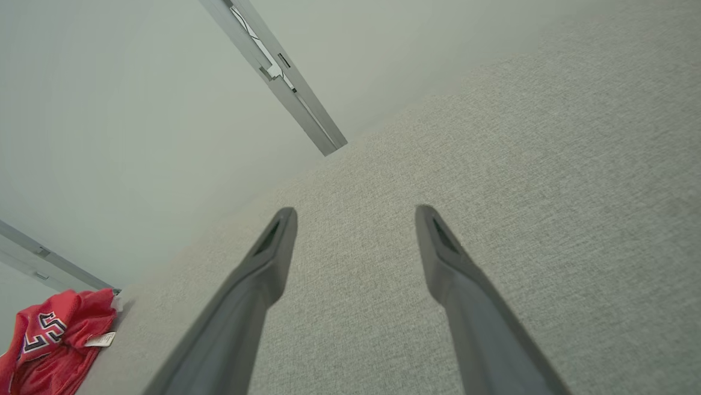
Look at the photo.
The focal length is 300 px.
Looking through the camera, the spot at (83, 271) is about 98 centimeters away.
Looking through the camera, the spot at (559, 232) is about 18 centimeters away.
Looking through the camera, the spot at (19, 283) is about 78 centimeters away.
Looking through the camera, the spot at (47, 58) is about 60 centimeters away.
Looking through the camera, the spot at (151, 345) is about 34 centimeters away.
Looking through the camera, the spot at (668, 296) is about 13 centimeters away.
